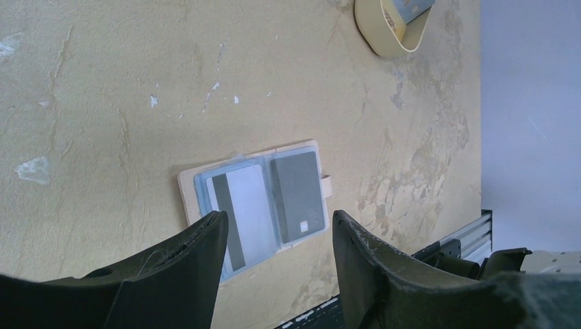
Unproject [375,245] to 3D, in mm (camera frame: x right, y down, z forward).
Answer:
(26, 25, 95)

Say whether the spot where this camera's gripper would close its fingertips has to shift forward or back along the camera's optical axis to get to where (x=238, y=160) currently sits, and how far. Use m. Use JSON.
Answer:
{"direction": "forward", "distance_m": 0.115}

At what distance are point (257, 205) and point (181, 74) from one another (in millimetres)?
127

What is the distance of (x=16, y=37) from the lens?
0.172m

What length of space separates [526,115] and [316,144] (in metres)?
0.558

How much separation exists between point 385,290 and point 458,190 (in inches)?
23.93

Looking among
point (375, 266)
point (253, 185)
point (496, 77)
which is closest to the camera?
point (375, 266)

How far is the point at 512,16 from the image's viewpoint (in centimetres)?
62.5

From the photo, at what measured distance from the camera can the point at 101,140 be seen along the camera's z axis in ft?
0.653

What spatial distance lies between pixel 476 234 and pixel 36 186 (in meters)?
0.749

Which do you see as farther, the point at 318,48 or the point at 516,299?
the point at 318,48

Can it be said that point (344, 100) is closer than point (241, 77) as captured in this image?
No

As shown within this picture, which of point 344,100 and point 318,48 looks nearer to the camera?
point 318,48

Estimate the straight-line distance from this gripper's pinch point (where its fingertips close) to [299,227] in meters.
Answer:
0.159

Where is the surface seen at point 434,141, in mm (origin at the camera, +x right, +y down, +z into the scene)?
(245, -46, 516)

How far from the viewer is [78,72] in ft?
0.624

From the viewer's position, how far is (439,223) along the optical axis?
540 mm

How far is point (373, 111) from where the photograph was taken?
1.305 ft

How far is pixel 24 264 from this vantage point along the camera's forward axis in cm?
17.6

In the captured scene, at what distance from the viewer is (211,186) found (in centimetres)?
24.0

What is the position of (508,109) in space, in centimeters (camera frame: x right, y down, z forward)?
(47.1, -12.8, 64.2)

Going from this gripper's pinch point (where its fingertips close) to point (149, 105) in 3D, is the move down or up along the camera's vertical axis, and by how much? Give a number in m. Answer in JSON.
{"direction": "up", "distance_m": 0.071}

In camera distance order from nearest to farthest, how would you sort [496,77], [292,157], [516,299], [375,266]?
1. [516,299]
2. [375,266]
3. [292,157]
4. [496,77]

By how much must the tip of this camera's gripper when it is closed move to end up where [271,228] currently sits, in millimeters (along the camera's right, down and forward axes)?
(-15, 33, 134)

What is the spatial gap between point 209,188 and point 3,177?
12.2 centimetres

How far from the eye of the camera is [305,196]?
0.997 feet

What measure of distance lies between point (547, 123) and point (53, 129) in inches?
30.93
